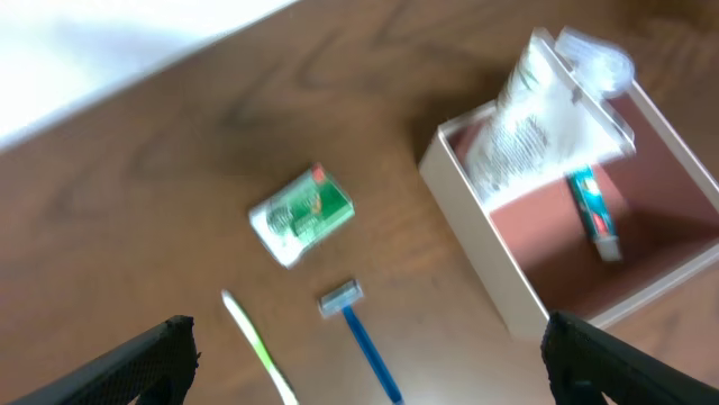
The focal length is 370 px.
**Question:** Suppose the green toothbrush at 240,318 and the teal toothpaste tube at 582,181 switched positions. On which side of the green toothbrush at 240,318 would the teal toothpaste tube at 582,181 then be, right or left?
**Answer:** left

**Question:** Suppose the image is rotated so its left edge becomes the top edge. Would the green-and-white Dettol soap packet at 306,212 be below or above the teal toothpaste tube at 582,181?
**Answer:** above

